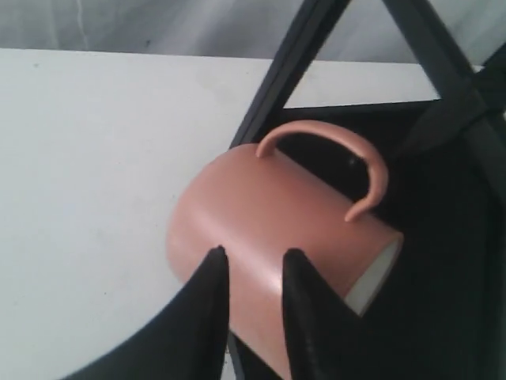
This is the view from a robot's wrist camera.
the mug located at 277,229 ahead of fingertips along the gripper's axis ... 3.9 centimetres
